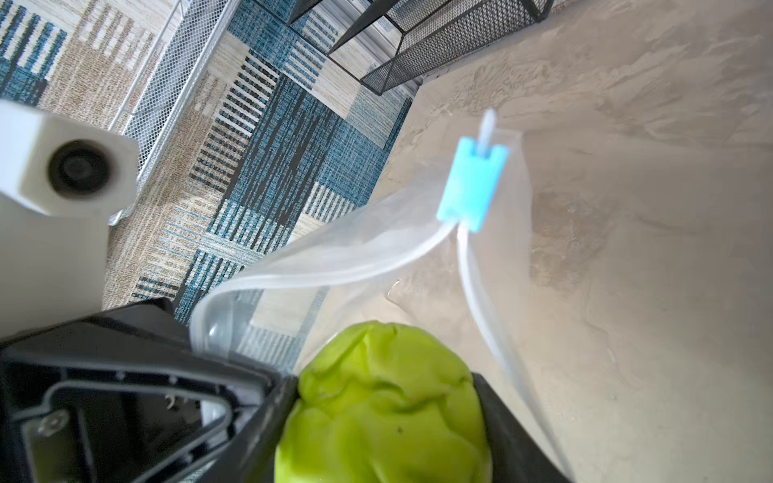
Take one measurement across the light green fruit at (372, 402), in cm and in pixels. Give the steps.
Physical size ≈ 5.1 cm
Edges: (296, 402), (479, 402)
Size in pixels = 479 − 296 = 183 px
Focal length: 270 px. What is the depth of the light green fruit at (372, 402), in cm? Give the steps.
Distance from the camera = focal length × physical size / size in pixels = 270 × 5.1 / 183 = 7.5 cm
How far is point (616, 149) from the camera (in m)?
0.226
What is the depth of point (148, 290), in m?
0.491
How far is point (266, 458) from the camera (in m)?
0.061
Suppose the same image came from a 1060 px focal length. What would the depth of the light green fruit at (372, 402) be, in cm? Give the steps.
Distance from the camera = focal length × physical size / size in pixels = 1060 × 5.1 / 183 = 29.5 cm
